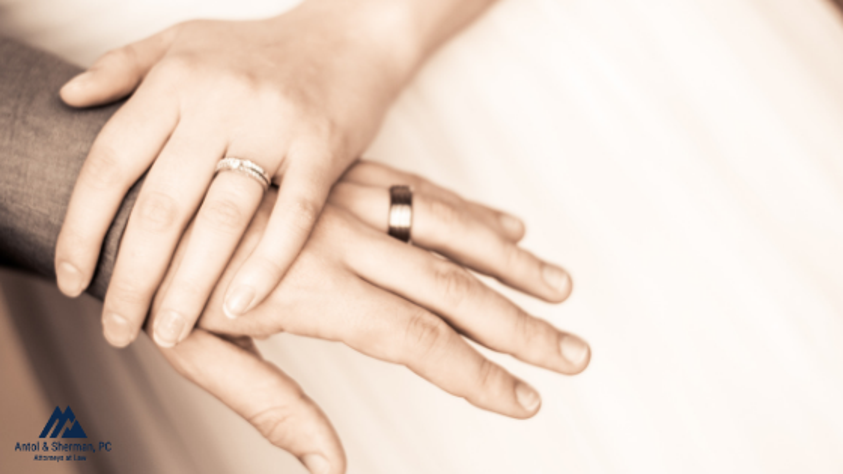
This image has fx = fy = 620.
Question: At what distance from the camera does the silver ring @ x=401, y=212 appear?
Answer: 24.1 centimeters.

